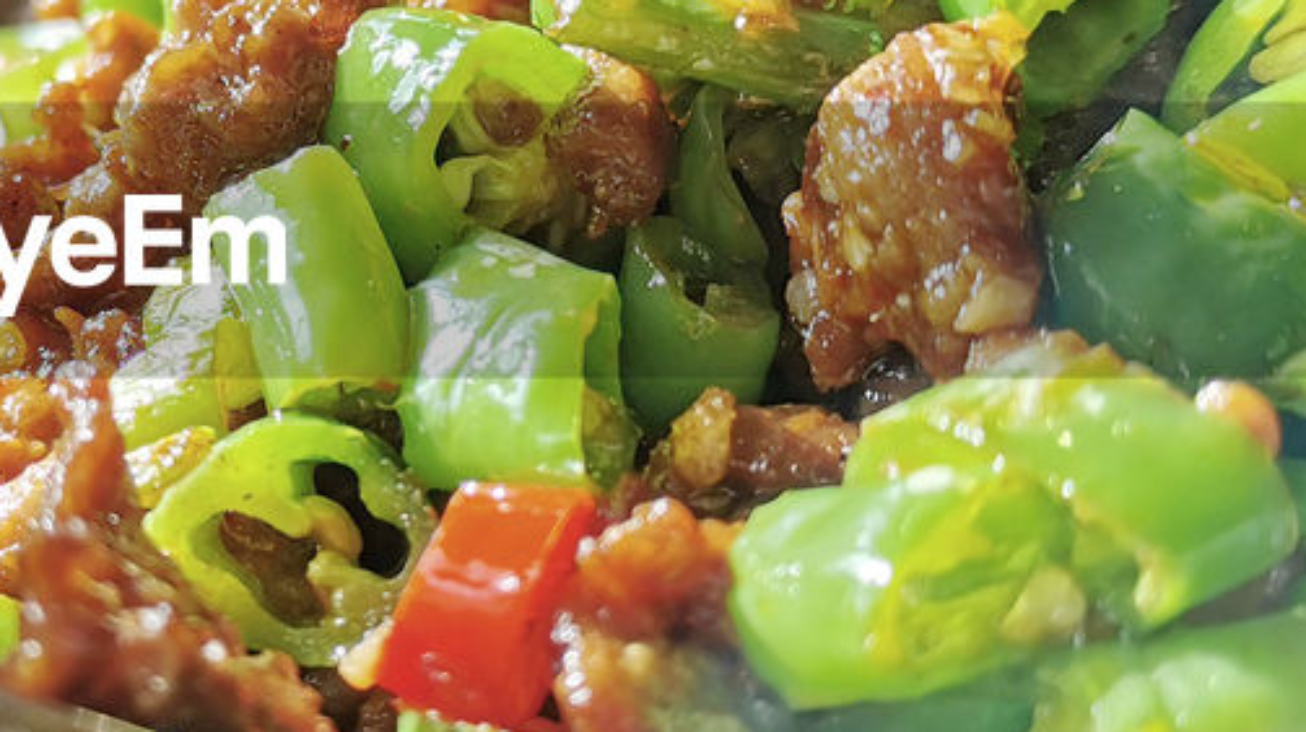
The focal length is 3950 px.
Tell me how far into the scene the green pepper slice at (1107, 478) sits, measured from the camera.
9.7 inches, roughly.

